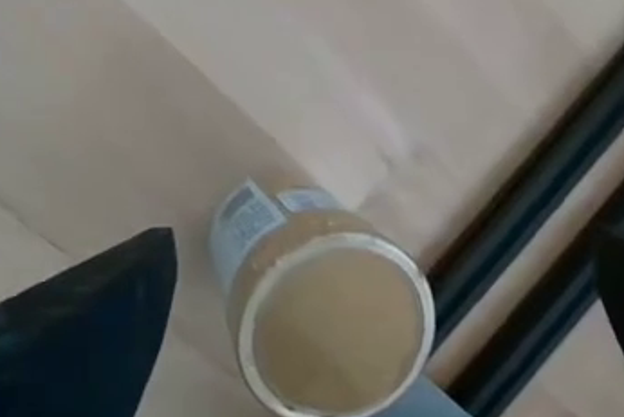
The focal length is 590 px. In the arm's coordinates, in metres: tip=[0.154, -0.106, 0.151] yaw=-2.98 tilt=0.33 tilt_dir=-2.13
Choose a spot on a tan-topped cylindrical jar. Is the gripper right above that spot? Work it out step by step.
Tan-topped cylindrical jar: pixel (327, 291)
Where the gripper would land: (277, 157)
Error right in the image ~ 0.000 m
Error up in the image ~ -0.025 m
Image right, in the arm's axes = (cos(yaw), sin(yaw)) = (cos(-2.98), sin(-2.98)) = (-0.987, -0.161)
Image up, in the arm's axes = (-sin(yaw), cos(yaw)) = (0.161, -0.987)
Move = error right * image right + error up * image up = 0.000 * (-0.987, -0.161) + (-0.025) * (0.161, -0.987) = (-0.004, 0.025) m
New position = tip + move = (0.154, -0.106) + (-0.004, 0.025) = (0.150, -0.081) m
Length of the move = sqrt((-0.004)**2 + 0.025**2) = 0.025 m
Lined up (within 0.02 m)? 0.025 >= 0.02, so no
